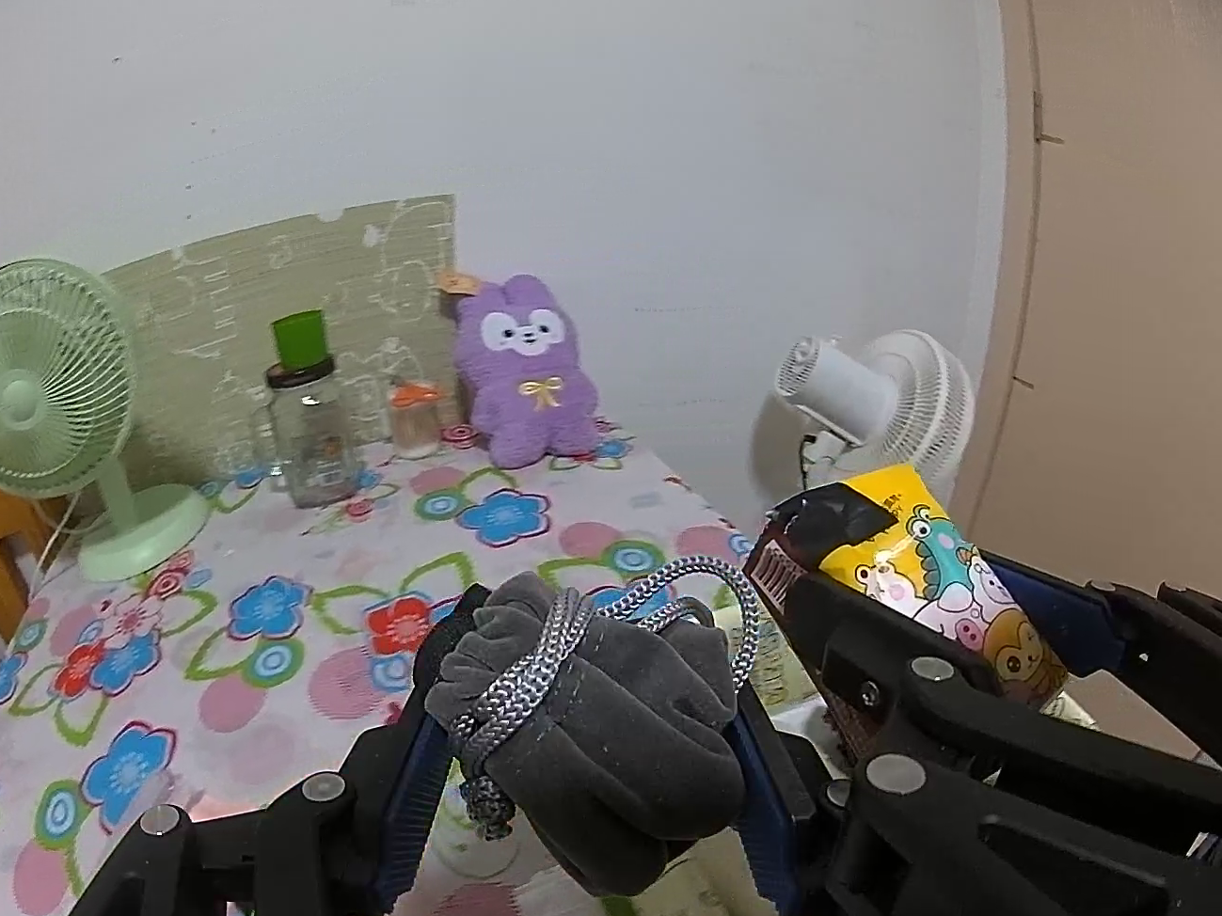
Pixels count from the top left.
Question: If the camera may only move in a straight line, which of the grey pouch or the fan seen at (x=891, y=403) is the shorter trip to bump?
Answer: the grey pouch

Question: If you're looking at the purple plush in the image and want to look at the fan next, which way do you shift your gaze, right or left?
Answer: right

Question: If the camera faces along -z, as in OpenGL, which would have the smaller z coordinate, the fan or the grey pouch?
Answer: the fan

Question: If this photo were flipped vertically, which side of the fan would the purple plush appear on, right or left?
Answer: left

Question: With scissors working up from the picture's bottom, which of the grey pouch or the purple plush do they reach first?
Answer: the grey pouch

